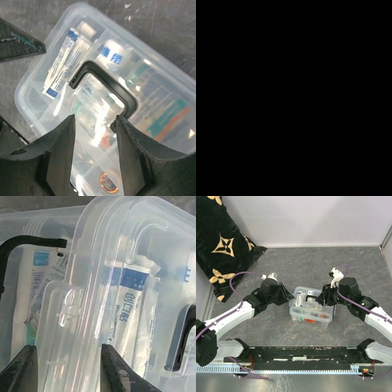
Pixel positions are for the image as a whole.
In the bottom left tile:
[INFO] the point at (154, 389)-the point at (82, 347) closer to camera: point at (154, 389)
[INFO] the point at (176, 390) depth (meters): 0.20
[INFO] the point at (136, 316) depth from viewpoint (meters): 0.17
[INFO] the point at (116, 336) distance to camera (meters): 0.16
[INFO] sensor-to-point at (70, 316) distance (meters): 0.14
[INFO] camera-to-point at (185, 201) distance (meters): 0.41
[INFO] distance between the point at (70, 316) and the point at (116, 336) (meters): 0.03
